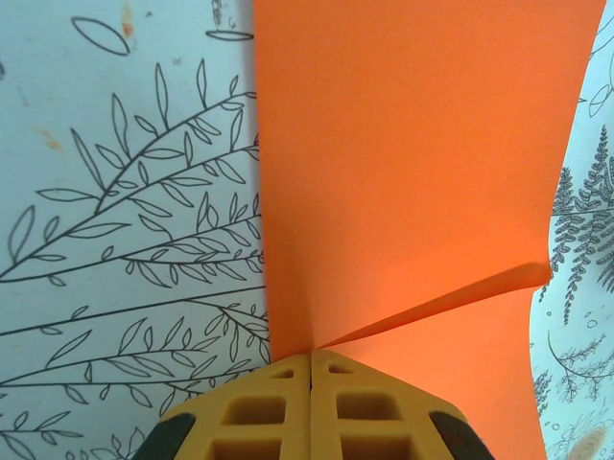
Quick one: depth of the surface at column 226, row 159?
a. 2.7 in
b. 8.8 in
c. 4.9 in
a.
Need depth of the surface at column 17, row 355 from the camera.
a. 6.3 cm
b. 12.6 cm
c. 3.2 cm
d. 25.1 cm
a.
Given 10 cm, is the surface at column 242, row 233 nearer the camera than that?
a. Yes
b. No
a.
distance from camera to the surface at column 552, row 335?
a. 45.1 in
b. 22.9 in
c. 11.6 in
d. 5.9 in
d.
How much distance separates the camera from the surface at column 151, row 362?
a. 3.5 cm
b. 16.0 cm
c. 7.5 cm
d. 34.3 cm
c.
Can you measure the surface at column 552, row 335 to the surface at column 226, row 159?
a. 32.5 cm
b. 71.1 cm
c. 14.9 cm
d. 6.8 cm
c.
